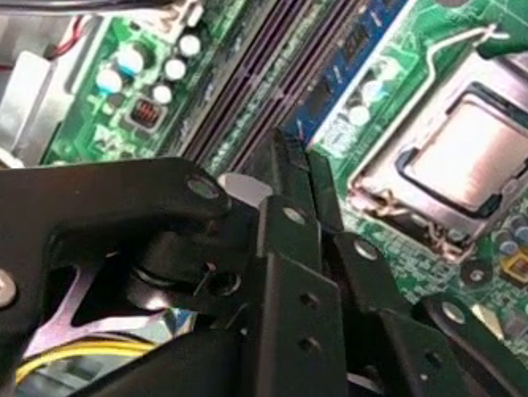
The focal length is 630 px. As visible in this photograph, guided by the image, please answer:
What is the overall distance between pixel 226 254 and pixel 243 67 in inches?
3.57

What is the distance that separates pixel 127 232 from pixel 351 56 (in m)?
0.110

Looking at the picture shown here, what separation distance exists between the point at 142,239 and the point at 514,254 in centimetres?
15.9

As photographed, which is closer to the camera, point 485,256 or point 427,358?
point 427,358

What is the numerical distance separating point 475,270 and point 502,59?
0.267 feet

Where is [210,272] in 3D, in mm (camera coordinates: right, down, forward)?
(-10, 13, 113)

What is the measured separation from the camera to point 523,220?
0.216 m

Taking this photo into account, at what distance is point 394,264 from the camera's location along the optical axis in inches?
9.22

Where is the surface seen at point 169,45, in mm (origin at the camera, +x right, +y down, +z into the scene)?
(-29, -46, 189)

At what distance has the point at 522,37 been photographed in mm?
187

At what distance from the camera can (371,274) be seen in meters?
0.126

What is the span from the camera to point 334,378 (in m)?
0.082

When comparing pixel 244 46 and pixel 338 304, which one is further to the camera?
pixel 244 46

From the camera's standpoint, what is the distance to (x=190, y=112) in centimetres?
19.3

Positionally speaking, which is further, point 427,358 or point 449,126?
point 449,126

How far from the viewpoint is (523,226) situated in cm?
21.5

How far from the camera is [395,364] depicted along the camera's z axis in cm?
9.4

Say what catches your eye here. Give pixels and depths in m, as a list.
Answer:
- square metal-lidded processor (475, 148): 0.201 m
